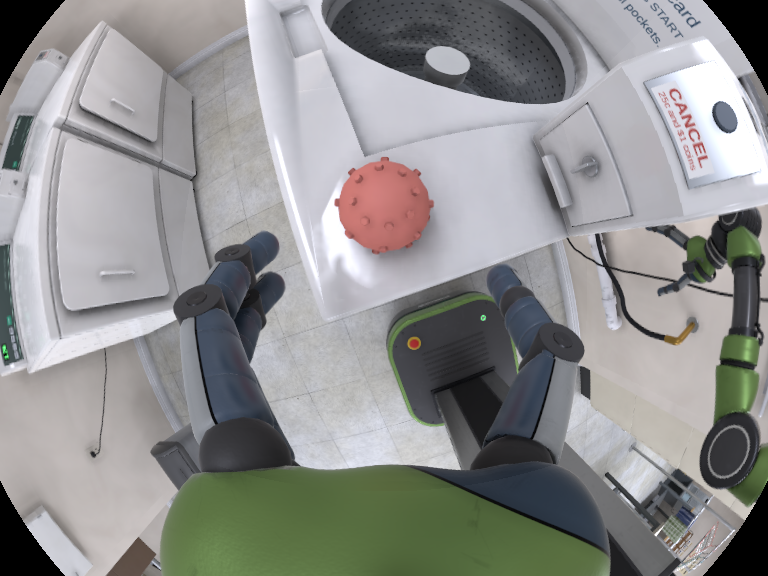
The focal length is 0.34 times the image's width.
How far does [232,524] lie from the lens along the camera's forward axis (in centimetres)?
1.9

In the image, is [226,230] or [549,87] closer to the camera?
[549,87]

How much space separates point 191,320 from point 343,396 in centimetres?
124.9

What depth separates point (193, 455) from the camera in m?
0.880

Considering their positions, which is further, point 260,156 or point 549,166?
point 260,156

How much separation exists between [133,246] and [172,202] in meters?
0.391

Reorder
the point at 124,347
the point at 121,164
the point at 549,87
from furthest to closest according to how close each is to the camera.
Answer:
1. the point at 124,347
2. the point at 121,164
3. the point at 549,87

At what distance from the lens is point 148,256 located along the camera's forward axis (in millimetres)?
674

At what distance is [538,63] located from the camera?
0.347m

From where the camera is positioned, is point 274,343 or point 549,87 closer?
point 549,87

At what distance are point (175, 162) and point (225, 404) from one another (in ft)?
4.761

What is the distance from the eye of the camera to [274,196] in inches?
43.57

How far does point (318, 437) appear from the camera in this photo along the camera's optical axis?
1.206m

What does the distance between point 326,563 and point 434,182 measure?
0.235 metres

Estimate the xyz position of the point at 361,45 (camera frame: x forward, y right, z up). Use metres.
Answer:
(0.436, -0.055, 0.595)

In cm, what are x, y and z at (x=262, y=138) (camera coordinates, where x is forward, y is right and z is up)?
(108.0, -62.7, 77.1)

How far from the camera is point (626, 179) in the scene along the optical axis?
4.55 inches

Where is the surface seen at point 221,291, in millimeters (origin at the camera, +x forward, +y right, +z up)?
(70, -51, -1)

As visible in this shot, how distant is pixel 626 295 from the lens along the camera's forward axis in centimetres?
68.9

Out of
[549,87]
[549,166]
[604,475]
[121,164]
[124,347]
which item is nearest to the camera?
[549,166]

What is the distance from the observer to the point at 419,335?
89.6 cm

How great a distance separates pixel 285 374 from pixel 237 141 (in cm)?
125.5
